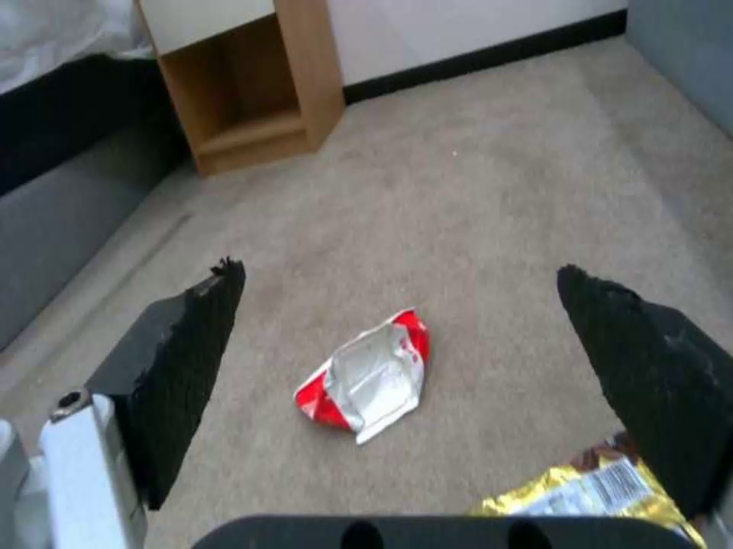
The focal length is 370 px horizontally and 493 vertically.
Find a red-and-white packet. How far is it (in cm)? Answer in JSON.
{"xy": [366, 378], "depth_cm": 38.4}
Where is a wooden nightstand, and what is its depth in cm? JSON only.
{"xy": [244, 92], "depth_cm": 131.3}
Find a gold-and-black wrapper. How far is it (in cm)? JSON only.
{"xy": [581, 488], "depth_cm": 28.4}
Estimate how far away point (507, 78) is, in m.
1.016
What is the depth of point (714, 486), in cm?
7.1
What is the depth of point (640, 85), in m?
0.768
